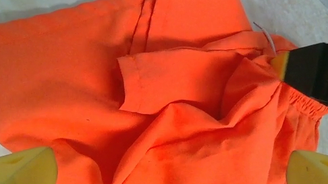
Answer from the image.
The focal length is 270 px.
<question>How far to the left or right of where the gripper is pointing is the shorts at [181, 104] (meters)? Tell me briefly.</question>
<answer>For the shorts at [181, 104]: 0.008 m to the right.</answer>
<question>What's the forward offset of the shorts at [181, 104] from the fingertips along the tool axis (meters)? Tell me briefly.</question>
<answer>About 0.128 m along the axis.</answer>
